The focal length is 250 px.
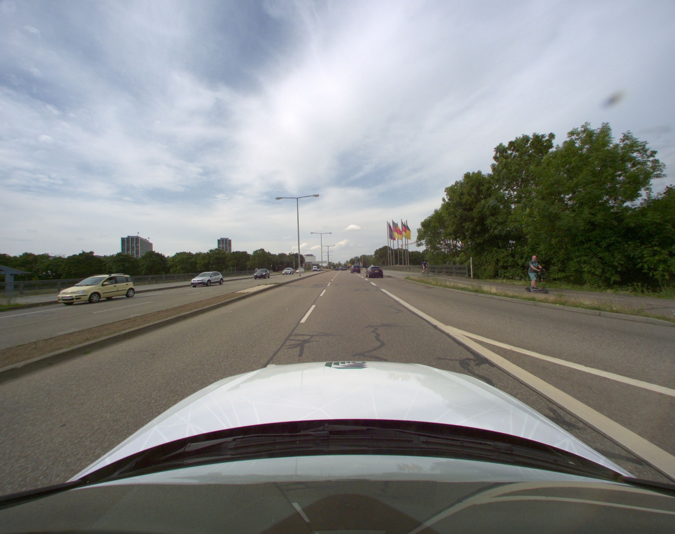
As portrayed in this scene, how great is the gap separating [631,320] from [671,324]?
2.36ft

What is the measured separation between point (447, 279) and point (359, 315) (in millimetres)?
14002

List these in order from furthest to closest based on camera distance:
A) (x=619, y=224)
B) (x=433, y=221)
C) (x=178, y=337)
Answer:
1. (x=433, y=221)
2. (x=619, y=224)
3. (x=178, y=337)

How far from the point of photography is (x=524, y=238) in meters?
17.2

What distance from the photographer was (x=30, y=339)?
5.91 m

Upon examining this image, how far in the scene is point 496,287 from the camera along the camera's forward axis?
14.8m

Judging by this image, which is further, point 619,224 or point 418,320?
point 619,224

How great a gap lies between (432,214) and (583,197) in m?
13.9

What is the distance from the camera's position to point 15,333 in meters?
6.80

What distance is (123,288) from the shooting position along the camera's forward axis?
620 inches

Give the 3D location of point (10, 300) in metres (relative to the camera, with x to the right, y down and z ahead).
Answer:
(-17.13, 1.78, 13.04)

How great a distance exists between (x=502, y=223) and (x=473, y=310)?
33.5 ft

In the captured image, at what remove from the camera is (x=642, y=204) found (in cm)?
1151

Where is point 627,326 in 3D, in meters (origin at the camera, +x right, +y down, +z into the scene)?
(7.08, 1.50, 6.27)

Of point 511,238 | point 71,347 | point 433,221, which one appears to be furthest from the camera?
point 433,221

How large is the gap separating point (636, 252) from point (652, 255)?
1.65 ft

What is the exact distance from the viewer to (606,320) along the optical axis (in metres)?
7.15

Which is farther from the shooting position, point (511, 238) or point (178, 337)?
point (511, 238)

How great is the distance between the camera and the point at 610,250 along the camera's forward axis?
12423mm

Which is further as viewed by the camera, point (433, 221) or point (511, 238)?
point (433, 221)

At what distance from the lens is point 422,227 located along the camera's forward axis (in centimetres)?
2506

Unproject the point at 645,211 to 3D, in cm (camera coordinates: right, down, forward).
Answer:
(1512, -264, 1259)

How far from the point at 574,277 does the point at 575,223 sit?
13.2 feet
